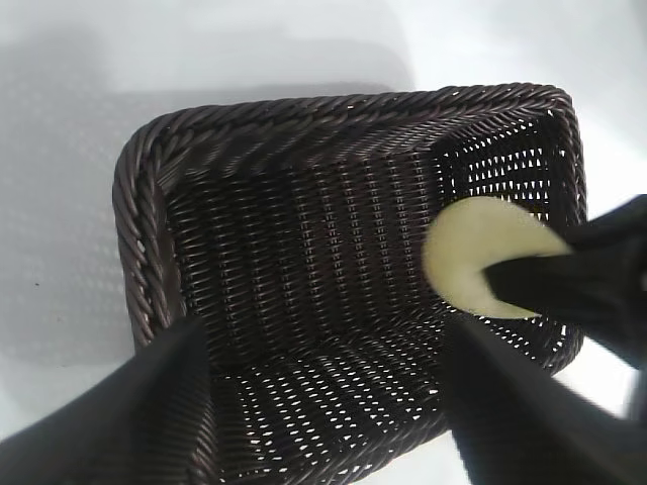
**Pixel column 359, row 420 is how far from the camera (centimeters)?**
~28.5 centimeters.

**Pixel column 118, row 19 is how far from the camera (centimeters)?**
~29.2 centimeters.

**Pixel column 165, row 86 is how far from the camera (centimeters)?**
~30.5 centimeters.

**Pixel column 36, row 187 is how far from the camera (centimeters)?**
~27.6 centimeters.

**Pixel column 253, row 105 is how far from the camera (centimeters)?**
~22.8 centimeters.

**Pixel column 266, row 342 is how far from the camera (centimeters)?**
~33.6 centimeters.

